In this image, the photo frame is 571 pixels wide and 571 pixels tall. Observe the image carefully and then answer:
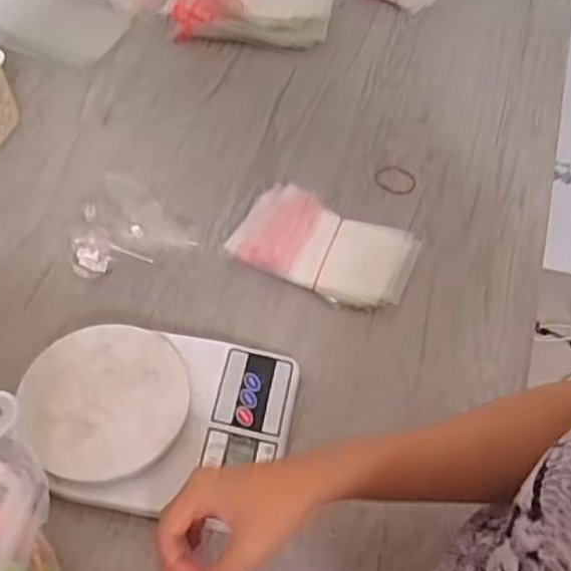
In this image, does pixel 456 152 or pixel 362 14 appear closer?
pixel 456 152

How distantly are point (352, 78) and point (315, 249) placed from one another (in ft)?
1.008

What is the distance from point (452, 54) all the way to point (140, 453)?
0.681 m

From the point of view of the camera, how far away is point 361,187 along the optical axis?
2.453 feet

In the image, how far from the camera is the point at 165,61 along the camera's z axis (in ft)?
2.920

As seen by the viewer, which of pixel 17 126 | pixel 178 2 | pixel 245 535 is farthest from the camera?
pixel 178 2

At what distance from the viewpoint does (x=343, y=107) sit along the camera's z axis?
0.851 m

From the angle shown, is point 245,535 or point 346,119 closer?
point 245,535

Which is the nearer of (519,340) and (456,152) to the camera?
(519,340)

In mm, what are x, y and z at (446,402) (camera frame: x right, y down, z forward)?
(138, 101, 603)

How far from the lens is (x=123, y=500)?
52.0 cm

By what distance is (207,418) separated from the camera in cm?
56.0

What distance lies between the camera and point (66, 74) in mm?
859

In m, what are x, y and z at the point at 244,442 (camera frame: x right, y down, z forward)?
(-0.033, 0.125, 0.556)

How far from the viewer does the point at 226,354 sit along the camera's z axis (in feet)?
1.970

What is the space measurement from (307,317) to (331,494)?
0.232 meters

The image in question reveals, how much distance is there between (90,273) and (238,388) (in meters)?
0.194

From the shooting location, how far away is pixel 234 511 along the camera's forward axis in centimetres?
43.6

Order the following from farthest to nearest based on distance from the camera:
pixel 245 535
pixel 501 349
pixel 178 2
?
pixel 178 2
pixel 501 349
pixel 245 535

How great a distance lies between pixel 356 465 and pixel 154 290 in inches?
11.62

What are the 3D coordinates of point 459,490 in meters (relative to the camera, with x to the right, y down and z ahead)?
(0.112, 0.133, 0.452)

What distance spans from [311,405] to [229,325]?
109mm

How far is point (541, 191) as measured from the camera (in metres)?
0.763
